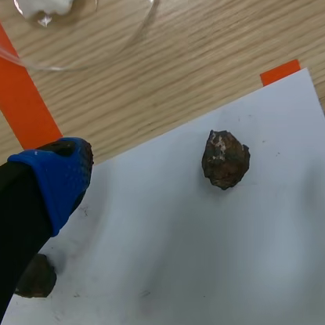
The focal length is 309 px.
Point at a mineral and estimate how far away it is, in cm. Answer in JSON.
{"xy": [225, 160], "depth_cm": 13.0}
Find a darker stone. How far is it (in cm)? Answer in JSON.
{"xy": [35, 276], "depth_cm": 14.7}
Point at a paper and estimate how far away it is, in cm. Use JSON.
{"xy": [266, 273], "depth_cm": 16.4}
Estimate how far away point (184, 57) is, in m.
0.140
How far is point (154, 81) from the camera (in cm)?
14.2
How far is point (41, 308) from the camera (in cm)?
16.3
